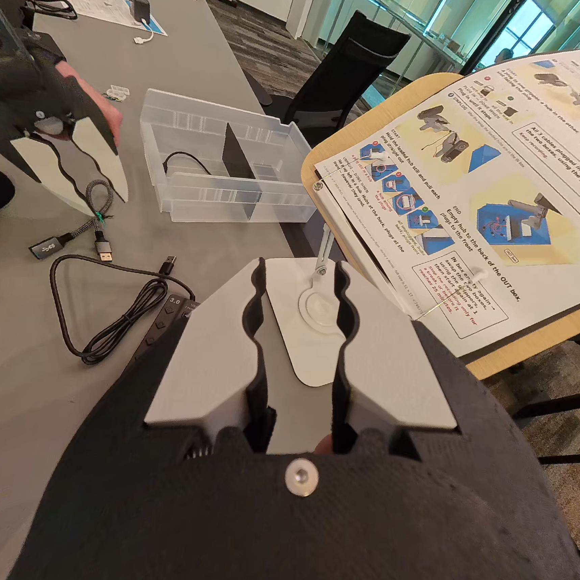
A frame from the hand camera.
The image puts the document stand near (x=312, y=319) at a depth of 432 millimeters.
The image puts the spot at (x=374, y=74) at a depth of 1209 millimeters.
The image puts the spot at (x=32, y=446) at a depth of 253 millimeters.
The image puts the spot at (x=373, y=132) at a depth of 350 millimeters.
